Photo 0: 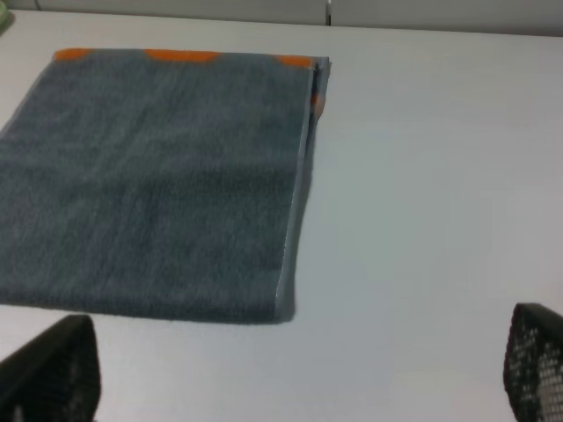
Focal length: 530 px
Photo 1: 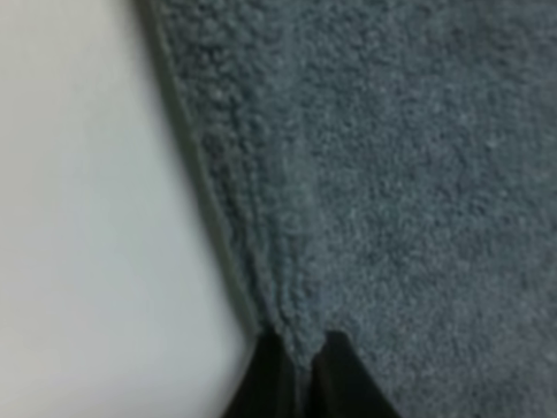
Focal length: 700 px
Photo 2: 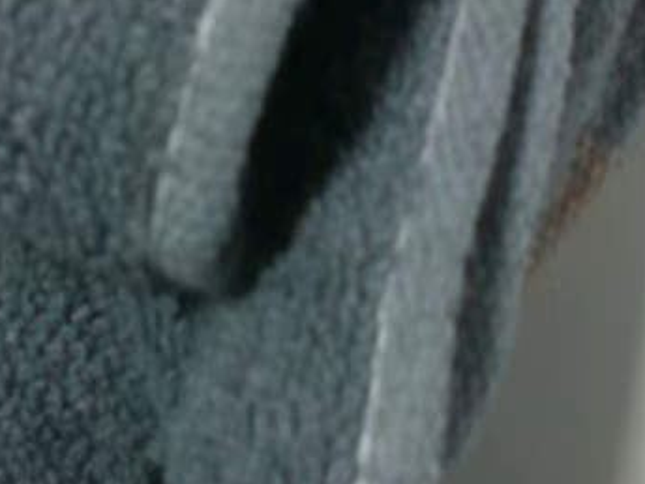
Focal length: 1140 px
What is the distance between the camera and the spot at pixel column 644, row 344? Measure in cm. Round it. 12
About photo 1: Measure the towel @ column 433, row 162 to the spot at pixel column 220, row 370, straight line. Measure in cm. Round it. 6
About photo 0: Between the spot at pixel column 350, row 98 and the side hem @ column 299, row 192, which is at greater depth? spot at pixel column 350, row 98
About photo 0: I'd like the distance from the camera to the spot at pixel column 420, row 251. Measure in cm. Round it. 44
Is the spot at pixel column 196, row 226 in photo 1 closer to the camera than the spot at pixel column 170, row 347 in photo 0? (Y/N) Y
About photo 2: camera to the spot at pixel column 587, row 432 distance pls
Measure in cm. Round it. 12
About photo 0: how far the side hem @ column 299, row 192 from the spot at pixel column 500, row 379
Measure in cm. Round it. 22
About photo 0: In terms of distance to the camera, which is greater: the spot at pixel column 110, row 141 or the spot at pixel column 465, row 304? spot at pixel column 110, row 141
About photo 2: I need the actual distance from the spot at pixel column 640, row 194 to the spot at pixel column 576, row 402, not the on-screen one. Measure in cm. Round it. 2
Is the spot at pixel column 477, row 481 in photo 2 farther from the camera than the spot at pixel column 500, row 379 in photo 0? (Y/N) N
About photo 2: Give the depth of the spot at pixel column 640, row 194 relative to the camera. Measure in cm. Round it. 12
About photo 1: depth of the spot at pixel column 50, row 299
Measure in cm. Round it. 13
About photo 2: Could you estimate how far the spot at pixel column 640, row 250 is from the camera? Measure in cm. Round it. 12
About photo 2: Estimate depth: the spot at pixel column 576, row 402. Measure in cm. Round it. 12
